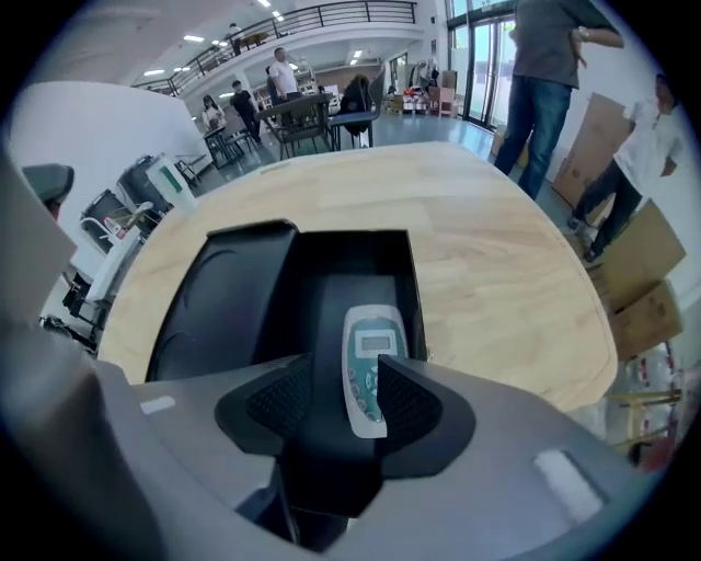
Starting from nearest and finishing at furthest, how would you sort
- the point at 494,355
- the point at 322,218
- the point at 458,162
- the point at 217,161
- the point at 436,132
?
the point at 494,355 < the point at 322,218 < the point at 458,162 < the point at 436,132 < the point at 217,161

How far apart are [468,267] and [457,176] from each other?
271 millimetres

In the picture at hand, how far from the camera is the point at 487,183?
292 mm

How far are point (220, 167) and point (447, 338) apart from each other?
4.280 meters

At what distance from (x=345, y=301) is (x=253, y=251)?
0.118 meters

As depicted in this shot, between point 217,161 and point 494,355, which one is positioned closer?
point 494,355

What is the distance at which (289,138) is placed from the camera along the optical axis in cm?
121.0

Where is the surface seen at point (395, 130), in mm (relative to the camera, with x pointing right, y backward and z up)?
(706, -1995, 2221)

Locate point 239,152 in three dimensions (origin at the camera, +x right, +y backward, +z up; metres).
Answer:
(-2.283, -2.595, 2.583)

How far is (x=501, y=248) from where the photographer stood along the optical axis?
20.1 cm

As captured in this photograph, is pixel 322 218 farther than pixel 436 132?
No

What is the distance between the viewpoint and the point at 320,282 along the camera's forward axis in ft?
0.682

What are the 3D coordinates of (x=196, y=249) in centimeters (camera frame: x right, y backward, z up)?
(-36.9, -31.6, 6.8)

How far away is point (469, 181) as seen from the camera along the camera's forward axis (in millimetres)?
302

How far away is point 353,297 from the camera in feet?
0.635

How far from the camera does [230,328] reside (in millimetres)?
123

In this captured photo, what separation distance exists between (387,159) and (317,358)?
19.35 inches

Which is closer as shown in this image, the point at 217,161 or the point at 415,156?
the point at 415,156

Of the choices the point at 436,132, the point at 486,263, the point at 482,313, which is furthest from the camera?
the point at 436,132

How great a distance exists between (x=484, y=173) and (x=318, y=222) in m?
0.441

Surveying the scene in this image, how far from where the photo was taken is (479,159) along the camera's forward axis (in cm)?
36.4

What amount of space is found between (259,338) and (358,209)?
25.5 centimetres

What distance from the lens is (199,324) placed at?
0.407 feet
